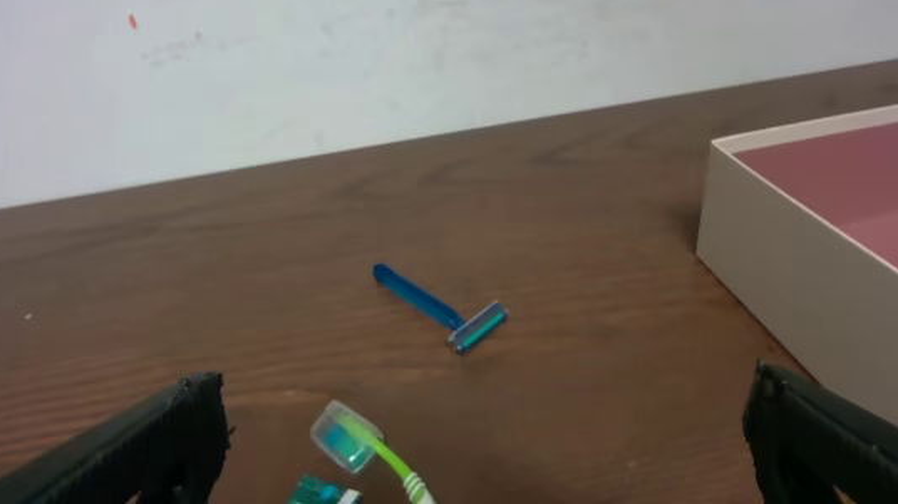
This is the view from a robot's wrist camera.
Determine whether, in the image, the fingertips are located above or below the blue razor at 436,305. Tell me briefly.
The fingertips appear below the blue razor at 436,305 in the image.
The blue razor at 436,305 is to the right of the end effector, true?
no
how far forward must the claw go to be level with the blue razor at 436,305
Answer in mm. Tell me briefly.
223 millimeters in the pointing direction.
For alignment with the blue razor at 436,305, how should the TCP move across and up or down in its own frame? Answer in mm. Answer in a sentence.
Go 25 millimeters to the left and 147 millimeters down.
